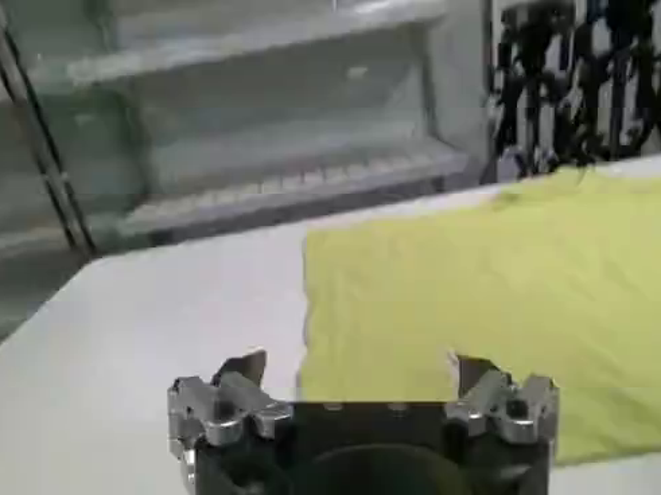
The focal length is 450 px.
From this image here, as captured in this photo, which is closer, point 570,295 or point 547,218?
point 570,295

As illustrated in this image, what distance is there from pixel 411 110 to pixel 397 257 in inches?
40.92

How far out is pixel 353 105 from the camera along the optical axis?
140.3 centimetres

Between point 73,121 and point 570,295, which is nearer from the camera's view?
point 570,295

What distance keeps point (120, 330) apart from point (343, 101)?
111.7 centimetres

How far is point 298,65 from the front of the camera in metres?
1.348

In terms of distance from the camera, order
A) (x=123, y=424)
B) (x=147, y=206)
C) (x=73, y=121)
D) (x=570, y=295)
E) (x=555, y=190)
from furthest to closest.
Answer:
(x=147, y=206)
(x=73, y=121)
(x=555, y=190)
(x=570, y=295)
(x=123, y=424)

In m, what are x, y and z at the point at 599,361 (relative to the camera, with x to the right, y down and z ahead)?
(0.182, 0.077, 0.297)

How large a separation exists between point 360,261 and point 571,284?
0.214 m

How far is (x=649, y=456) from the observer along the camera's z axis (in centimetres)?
23.1

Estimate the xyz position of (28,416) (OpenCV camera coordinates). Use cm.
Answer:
(-23.8, 13.3, 34.6)

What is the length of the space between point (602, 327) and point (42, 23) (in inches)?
46.80

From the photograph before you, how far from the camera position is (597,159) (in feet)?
4.095

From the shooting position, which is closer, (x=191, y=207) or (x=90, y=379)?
(x=90, y=379)

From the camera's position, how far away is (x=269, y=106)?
1381 millimetres

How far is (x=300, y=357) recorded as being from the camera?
14.13 inches

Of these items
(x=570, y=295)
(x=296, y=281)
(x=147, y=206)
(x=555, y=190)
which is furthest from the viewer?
(x=147, y=206)

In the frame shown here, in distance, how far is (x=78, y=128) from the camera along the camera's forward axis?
104.7 cm

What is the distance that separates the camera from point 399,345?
352 millimetres

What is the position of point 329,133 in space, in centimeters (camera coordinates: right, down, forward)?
(-0.5, -36.3, 142.7)

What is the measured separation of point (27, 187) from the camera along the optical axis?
1.427 meters

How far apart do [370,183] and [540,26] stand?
0.584m

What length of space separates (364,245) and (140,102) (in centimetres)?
109.6
